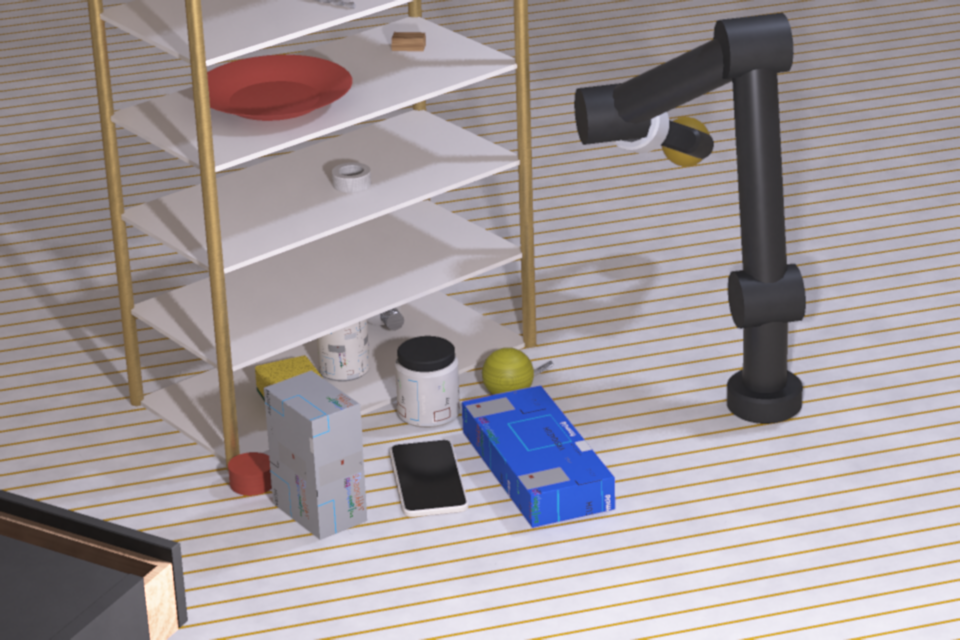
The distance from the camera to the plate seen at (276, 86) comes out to 3.3 m.
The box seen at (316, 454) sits 3.1 m from the camera.
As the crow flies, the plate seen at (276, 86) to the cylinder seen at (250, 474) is 0.5 m.
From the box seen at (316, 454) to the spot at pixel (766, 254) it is 0.6 m.
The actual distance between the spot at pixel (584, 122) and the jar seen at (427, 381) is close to 0.4 m.
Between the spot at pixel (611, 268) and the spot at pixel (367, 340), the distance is 0.4 m.
